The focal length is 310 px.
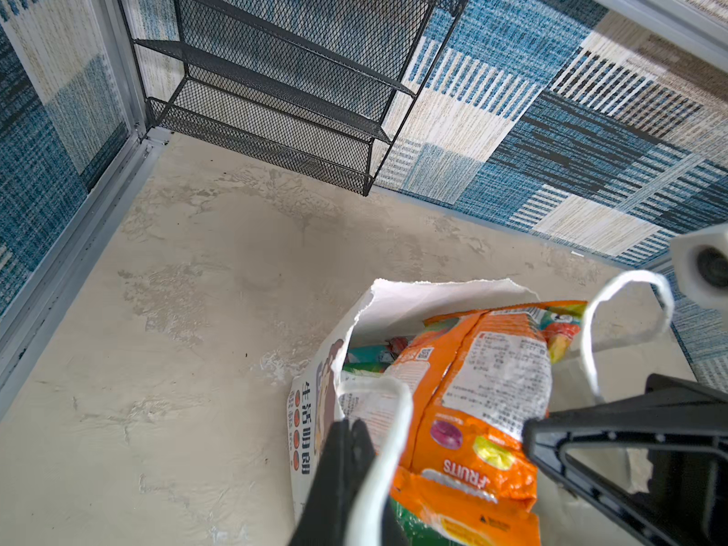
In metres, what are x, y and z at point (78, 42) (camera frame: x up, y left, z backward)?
(0.287, 0.379, -0.374)

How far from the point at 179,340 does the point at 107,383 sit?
0.079 m

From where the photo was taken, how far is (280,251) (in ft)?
1.574

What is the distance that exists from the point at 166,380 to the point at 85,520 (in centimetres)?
12.7

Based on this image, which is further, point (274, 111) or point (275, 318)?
point (274, 111)

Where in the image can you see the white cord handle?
[399, 428]

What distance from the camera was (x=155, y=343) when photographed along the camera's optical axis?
0.362 m

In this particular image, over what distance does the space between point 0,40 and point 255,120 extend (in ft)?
0.948

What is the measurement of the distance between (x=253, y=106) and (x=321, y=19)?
6.34 inches

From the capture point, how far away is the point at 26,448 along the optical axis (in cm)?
28.4

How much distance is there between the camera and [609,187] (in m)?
0.645

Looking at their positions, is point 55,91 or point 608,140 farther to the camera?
point 608,140

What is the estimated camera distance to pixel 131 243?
0.405 meters

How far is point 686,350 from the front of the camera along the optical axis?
747mm

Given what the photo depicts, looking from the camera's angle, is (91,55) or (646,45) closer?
(91,55)

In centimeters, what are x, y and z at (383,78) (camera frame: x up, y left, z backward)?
(27.0, -2.8, -44.7)

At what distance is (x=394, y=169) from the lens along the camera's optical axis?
0.621 meters

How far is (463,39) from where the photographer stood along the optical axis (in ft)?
1.452
